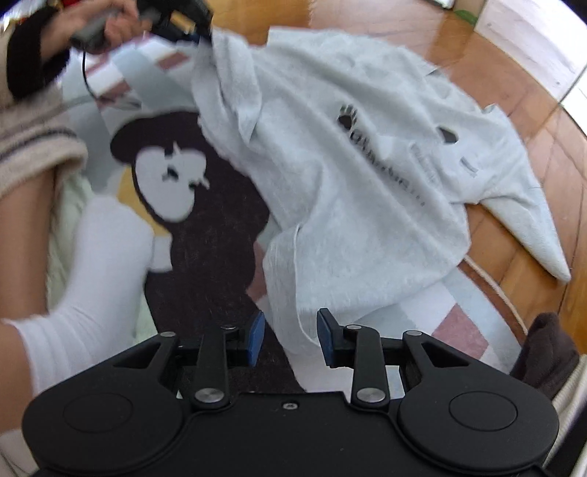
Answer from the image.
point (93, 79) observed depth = 0.311 meters
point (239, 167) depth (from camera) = 0.249 meters
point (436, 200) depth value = 0.215 meters
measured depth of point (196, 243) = 0.222 meters
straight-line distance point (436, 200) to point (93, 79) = 0.542 meters
